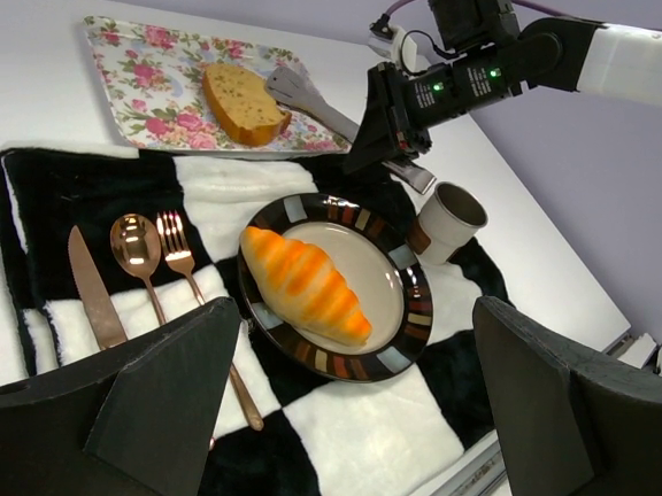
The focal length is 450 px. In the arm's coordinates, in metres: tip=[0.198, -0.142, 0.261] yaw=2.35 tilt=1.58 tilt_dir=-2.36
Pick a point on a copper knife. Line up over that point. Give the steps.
Copper knife: at (100, 312)
Spot straight below the gripper: (197, 473)
Offset right in the image ≈ -0.097 m
Offset up in the image ≈ 0.101 m
Image right, in the arm's axes = (cos(yaw), sin(yaw)) = (cos(2.35), sin(2.35)) = (-0.703, 0.711)
Image up, in the arm's axes = (-sin(yaw), cos(yaw)) = (-0.711, -0.703)
Move = offset right × image right + offset up × image up = -0.097 × (-0.703, 0.711) + 0.101 × (-0.711, -0.703) = (-0.004, -0.140) m
New position = tip + move = (0.198, -0.142) + (-0.004, -0.140) = (0.194, -0.282) m
Length of the move = √((-0.004)² + (-0.140)²) = 0.140 m
Lined up before the move (within 0.02 m)? 0.140 ≥ 0.02, so no
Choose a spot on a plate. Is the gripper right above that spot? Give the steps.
Plate: at (382, 270)
Spot straight below the gripper: (197, 473)
Offset right in the image ≈ 0.153 m
Offset up in the image ≈ 0.235 m
Image right, in the arm's axes = (cos(yaw), sin(yaw)) = (cos(2.35), sin(2.35)) = (-0.703, 0.711)
Image up, in the arm's axes = (-sin(yaw), cos(yaw)) = (-0.711, -0.703)
Move = offset right × image right + offset up × image up = 0.153 × (-0.703, 0.711) + 0.235 × (-0.711, -0.703) = (-0.275, -0.056) m
New position = tip + move = (0.198, -0.142) + (-0.275, -0.056) = (-0.077, -0.198) m
Length of the move = √((-0.275)² + (-0.056)²) = 0.281 m
Lined up (within 0.02 m)? 0.281 ≥ 0.02, so no
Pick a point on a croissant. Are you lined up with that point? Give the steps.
Croissant: at (300, 284)
Spot straight below the gripper: (197, 473)
Offset right in the image ≈ 0.045 m
Offset up in the image ≈ 0.151 m
Image right, in the arm's axes = (cos(yaw), sin(yaw)) = (cos(2.35), sin(2.35)) = (-0.703, 0.711)
Image up, in the arm's axes = (-sin(yaw), cos(yaw)) = (-0.711, -0.703)
Move = offset right × image right + offset up × image up = 0.045 × (-0.703, 0.711) + 0.151 × (-0.711, -0.703) = (-0.139, -0.074) m
New position = tip + move = (0.198, -0.142) + (-0.139, -0.074) = (0.059, -0.216) m
Length of the move = √((-0.139)² + (-0.074)²) = 0.157 m
Lined up (within 0.02 m)? 0.157 ≥ 0.02, so no
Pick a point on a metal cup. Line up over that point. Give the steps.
Metal cup: at (453, 215)
Spot straight below the gripper: (197, 473)
Offset right in the image ≈ 0.233 m
Offset up in the image ≈ 0.320 m
Image right, in the arm's axes = (cos(yaw), sin(yaw)) = (cos(2.35), sin(2.35)) = (-0.703, 0.711)
Image up, in the arm's axes = (-sin(yaw), cos(yaw)) = (-0.711, -0.703)
Move = offset right × image right + offset up × image up = 0.233 × (-0.703, 0.711) + 0.320 × (-0.711, -0.703) = (-0.391, -0.059) m
New position = tip + move = (0.198, -0.142) + (-0.391, -0.059) = (-0.193, -0.201) m
Length of the move = √((-0.391)² + (-0.059)²) = 0.395 m
Lined up before the move (within 0.02 m)? 0.395 ≥ 0.02, so no
